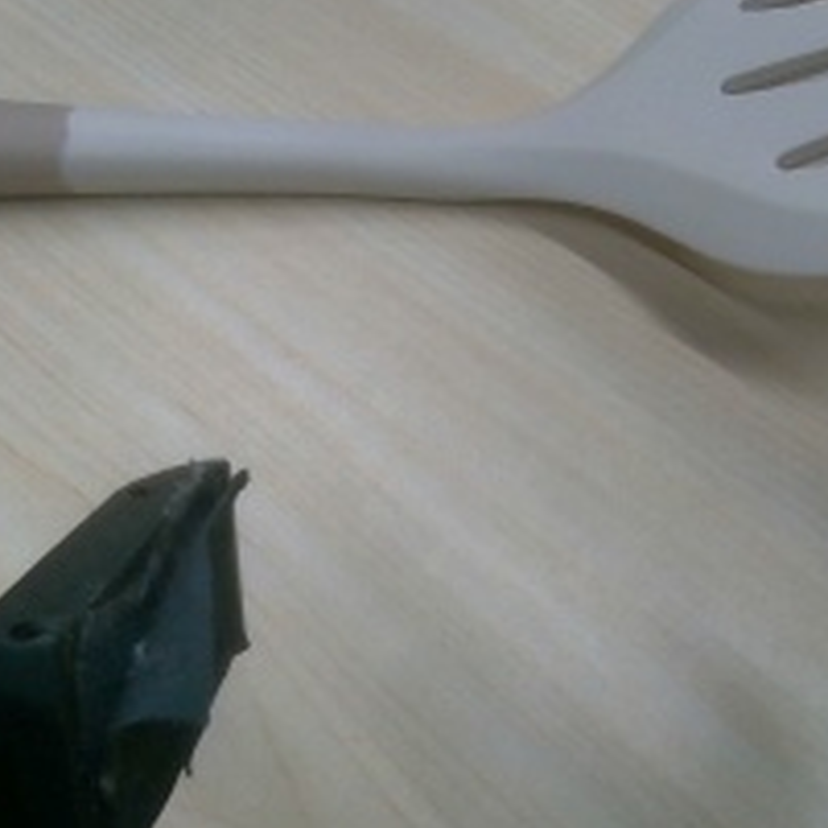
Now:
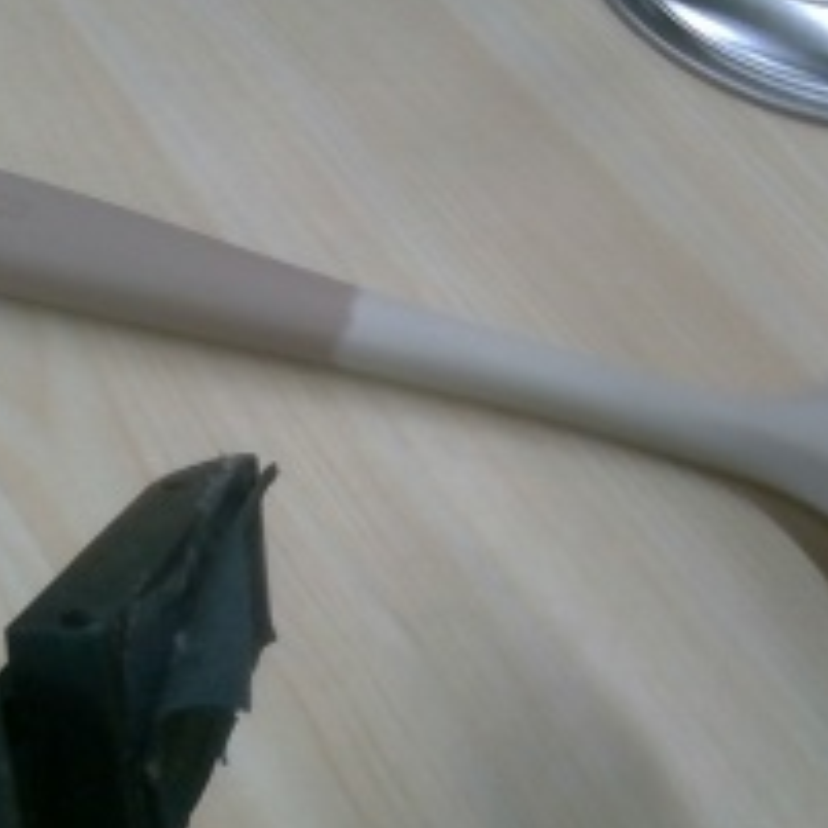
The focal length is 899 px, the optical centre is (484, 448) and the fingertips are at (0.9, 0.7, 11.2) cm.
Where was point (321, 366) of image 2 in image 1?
[55, 197]
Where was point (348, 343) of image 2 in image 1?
[74, 166]
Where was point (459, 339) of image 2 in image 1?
[187, 136]
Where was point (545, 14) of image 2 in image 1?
out of view
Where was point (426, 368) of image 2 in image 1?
[162, 172]
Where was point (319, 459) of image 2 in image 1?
[77, 288]
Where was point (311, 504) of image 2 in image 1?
[84, 337]
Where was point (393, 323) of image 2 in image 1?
[114, 134]
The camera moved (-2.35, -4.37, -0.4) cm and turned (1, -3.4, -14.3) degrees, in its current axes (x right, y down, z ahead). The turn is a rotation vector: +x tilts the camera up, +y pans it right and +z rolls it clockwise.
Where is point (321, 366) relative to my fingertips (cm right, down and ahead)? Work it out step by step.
Match in image 1: (55, 197)
Lens distortion: small
Without the rotation = (55, 197) rotated by (-1, 3.4, 14.3) degrees = (191, 131)
Parallax in y = 131 - 366 = -235 px
Pixels from centre = 131 - 448 = -317 px
Depth = (focal length * move down - pixels from centre * move ahead) / parallax = (899 * (-4.37) - (-317) * (-0.4)) / (-235) = (-3928.63 - 126.8) / (-235) = -4055.43 / (-235) = 17.3 cm
Right of the camera = (x - centre x) * depth / focal length = (321 - 484) * 17.3 / 899 = -3.1 cm
Down from the camera = (y - centre y) * depth / focal length = (366 - 448) * 17.3 / 899 = -1.6 cm
Offset = (right, down, depth) - fingertips = (-3.1, -1.6, 17.3) - (0.9, 0.7, 11.2) = (-4.0, -2.3, 6.1) cm
If I closed now, would that point be between the fingertips? no
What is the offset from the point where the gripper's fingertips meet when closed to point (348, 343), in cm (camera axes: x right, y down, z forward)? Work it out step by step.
Match in image 1: (74, 166)
Lens distortion: small
Without the rotation = (74, 166) rotated by (-1, 3.4, 14.3) degrees = (216, 106)
Parallax in y = 106 - 343 = -237 px
Pixels from centre = 106 - 448 = -342 px
Depth = (focal length * move down - pixels from centre * move ahead) / parallax = (899 * (-4.37) - (-342) * (-0.4)) / (-237) = (-3928.63 - 136.8) / (-237) = -4065.43 / (-237) = 17.2 cm
Right of the camera = (x - centre x) * depth / focal length = (348 - 484) * 17.2 / 899 = -2.6 cm
Down from the camera = (y - centre y) * depth / focal length = (343 - 448) * 17.2 / 899 = -2.0 cm
Offset = (right, down, depth) - fingertips = (-2.6, -2.0, 17.2) - (0.9, 0.7, 11.2) = (-3.5, -2.7, 6.0) cm
If I closed now, would that point be between the fingertips? no
